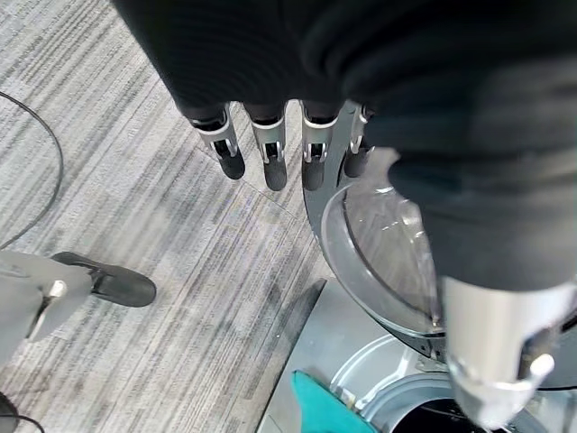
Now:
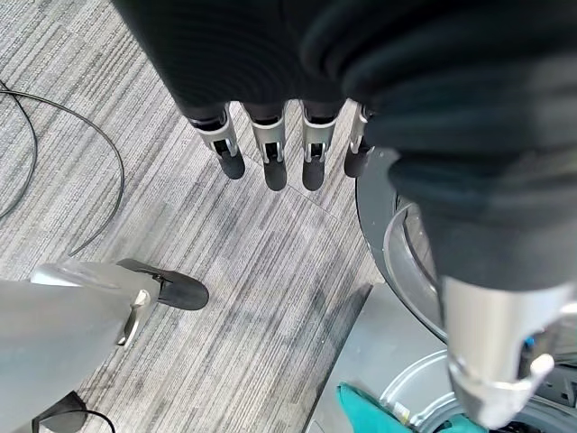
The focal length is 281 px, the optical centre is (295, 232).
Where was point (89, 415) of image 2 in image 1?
[21, 420]
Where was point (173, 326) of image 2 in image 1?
[116, 323]
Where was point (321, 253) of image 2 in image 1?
[276, 249]
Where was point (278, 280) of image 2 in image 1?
[232, 275]
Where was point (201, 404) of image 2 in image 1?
[148, 405]
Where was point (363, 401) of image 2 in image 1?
[316, 387]
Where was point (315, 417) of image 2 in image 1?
[269, 411]
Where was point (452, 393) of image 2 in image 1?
[393, 376]
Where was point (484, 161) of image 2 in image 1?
on the gripper
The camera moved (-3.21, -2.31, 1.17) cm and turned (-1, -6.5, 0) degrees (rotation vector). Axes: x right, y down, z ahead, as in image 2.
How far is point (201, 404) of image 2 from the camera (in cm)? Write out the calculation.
Match in image 1: (148, 405)
Lens distortion: small
With the camera's turn undone = (148, 405) rotated by (1, 6.5, 0) degrees = (188, 390)
Parallax in y = 390 − 404 = -14 px
Pixels from centre = 390 − 232 = 158 px
Depth = (focal length × move down − pixels from centre × move ahead) / parallax = (281 × (-2.31) − 158 × 1.17) / (-14) = (-649.11 − 184.86) / (-14) = -833.97 / (-14) = 59.6 cm
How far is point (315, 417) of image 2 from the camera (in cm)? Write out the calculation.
Match in image 1: (269, 411)
Lens distortion: small
With the camera's turn undone = (269, 411) rotated by (1, 6.5, 0) degrees = (301, 403)
Parallax in x = 301 − 315 = -14 px
Pixels from centre = 301 − 295 = 6 px
Depth = (focal length × move right − pixels from centre × move ahead) / parallax = (281 × (-3.21) − 6 × 1.17) / (-14) = (-902.01 − 7.02) / (-14) = -909.03 / (-14) = 64.9 cm
